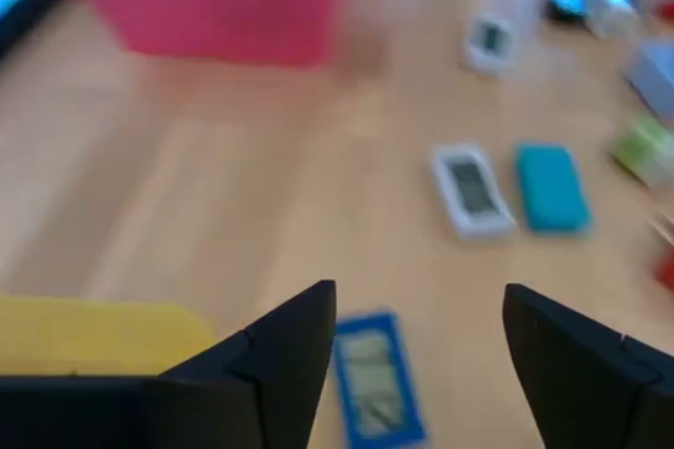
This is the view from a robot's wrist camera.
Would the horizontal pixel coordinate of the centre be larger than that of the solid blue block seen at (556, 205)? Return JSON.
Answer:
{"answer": "no"}
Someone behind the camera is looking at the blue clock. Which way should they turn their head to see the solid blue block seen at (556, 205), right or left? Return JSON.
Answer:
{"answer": "right"}
